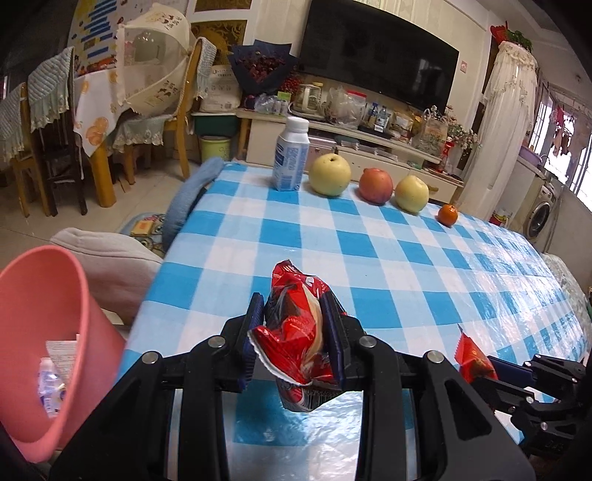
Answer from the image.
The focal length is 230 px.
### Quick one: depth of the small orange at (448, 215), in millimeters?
434 millimeters.

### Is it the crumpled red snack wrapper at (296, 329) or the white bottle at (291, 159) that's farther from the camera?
The white bottle.

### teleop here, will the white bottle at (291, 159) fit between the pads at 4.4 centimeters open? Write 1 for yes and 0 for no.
0

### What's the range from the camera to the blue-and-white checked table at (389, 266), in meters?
0.296 meters.

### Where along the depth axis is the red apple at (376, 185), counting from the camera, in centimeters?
41.8 centimeters.

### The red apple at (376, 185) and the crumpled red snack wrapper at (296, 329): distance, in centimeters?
40.1 centimeters.

